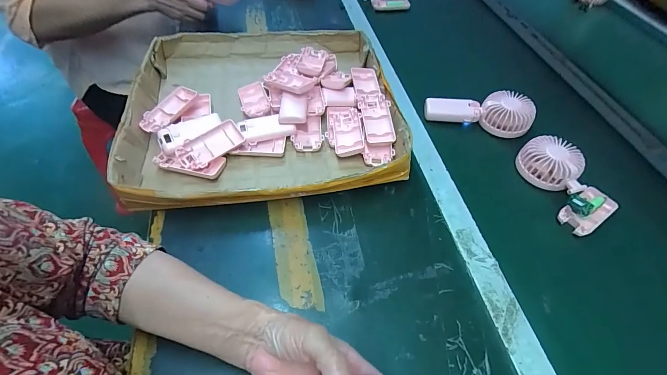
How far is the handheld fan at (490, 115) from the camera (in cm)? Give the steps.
Endpoints: (424, 113), (536, 113)
True span ≈ 19.7 cm
Apparent span = 536 - 424 = 112 px
Focal length ≈ 320 px
Depth = focal length × true span / apparent span = 320 × 19.7 / 112 = 56.3 cm
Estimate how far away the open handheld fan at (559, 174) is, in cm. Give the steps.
Endpoints: (531, 139), (600, 224)
True span ≈ 16.4 cm
Apparent span = √((600 - 531)² + (224 - 139)²) = 109 px
Depth = focal length × true span / apparent span = 320 × 16.4 / 109 = 48.1 cm
